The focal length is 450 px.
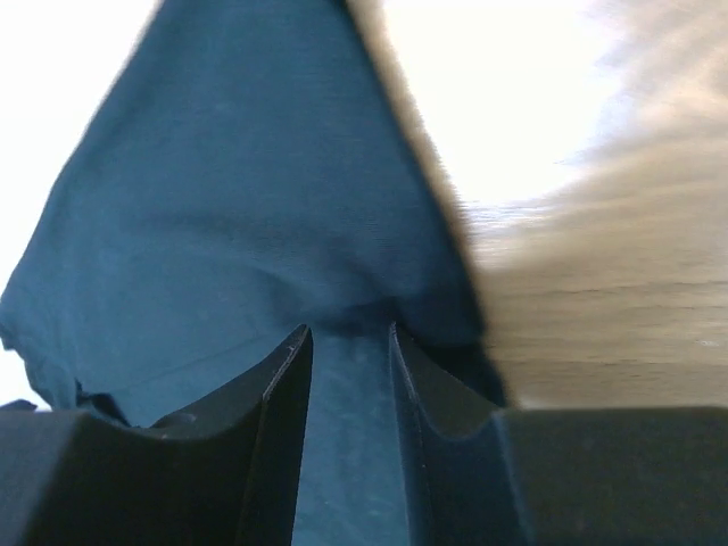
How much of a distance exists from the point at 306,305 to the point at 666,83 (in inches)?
5.16

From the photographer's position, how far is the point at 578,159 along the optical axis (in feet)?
0.323

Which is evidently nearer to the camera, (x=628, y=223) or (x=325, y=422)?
(x=628, y=223)

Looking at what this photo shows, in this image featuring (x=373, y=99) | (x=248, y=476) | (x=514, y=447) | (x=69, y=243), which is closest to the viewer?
(x=514, y=447)

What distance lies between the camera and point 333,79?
0.127 metres

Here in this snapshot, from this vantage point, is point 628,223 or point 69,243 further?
point 69,243

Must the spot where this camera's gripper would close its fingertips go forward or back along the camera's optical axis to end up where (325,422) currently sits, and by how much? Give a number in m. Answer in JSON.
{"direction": "forward", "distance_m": 0.047}

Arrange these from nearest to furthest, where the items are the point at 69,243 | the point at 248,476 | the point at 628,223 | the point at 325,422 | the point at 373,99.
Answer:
the point at 248,476 < the point at 628,223 < the point at 373,99 < the point at 325,422 < the point at 69,243

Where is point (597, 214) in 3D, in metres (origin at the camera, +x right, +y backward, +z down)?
(0.052, -0.100, -0.014)

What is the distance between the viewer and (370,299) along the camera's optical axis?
0.152 metres

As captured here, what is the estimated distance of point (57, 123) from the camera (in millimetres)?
260

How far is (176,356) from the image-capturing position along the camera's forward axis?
26.7cm

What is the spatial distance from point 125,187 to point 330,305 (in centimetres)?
13.1

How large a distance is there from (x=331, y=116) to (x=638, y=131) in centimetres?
8.1

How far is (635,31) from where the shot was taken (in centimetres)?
8.4

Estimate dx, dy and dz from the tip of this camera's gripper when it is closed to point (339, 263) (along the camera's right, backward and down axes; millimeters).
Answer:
(-3, -5, -24)

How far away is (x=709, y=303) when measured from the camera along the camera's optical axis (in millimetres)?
93

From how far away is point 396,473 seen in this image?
0.581ft

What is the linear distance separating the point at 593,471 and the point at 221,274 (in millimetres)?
193

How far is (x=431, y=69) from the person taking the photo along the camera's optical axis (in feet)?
0.366

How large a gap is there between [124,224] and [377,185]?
0.558 feet

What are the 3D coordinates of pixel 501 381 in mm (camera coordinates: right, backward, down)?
(40, -133, 32)

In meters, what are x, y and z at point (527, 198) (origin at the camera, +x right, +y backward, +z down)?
(0.039, -0.108, -0.019)

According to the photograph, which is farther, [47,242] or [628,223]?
[47,242]

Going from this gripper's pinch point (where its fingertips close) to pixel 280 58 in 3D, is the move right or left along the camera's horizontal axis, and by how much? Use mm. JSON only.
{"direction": "left", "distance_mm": 20}

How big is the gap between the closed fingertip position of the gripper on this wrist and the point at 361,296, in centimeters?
1.4
